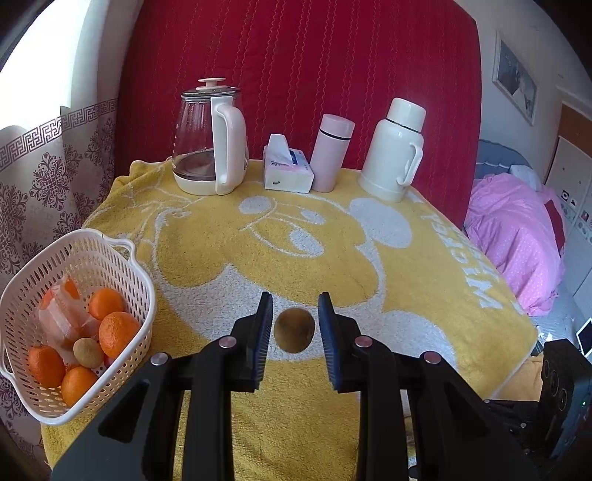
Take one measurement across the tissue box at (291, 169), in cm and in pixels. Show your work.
Real size ~ 9.5 cm
Edges: (263, 167), (312, 172)
Apparent size = sqrt((312 - 263)**2 + (172 - 167)**2) = 49 px
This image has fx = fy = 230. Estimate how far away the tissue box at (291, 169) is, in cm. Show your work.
Depth = focal length * real size / apparent size = 230 * 9.5 / 49 = 44.6 cm
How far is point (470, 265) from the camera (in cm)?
36.2
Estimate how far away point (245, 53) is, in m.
0.577
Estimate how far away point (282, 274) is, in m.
0.275
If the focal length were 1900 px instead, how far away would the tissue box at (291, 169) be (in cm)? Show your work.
Depth = focal length * real size / apparent size = 1900 * 9.5 / 49 = 368.4 cm
